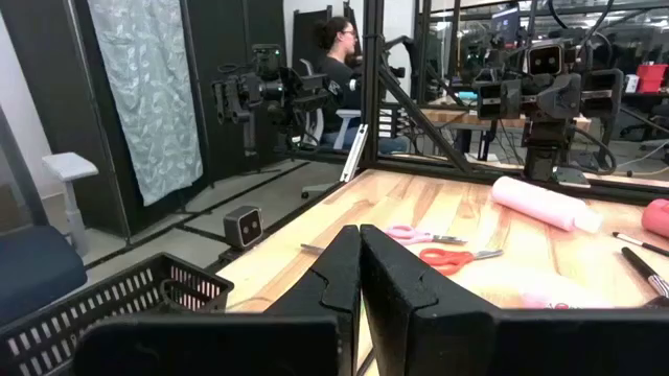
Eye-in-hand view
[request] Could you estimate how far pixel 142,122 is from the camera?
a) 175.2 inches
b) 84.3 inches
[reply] b)
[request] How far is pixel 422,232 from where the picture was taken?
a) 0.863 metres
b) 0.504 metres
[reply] b)
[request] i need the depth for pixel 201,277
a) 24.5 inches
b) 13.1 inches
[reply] b)
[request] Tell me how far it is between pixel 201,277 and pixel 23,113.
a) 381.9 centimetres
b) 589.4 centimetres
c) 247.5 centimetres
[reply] c)
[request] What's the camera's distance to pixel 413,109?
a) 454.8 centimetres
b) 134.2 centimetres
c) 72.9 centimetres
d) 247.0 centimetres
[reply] c)
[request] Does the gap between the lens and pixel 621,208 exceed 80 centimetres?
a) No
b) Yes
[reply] a)
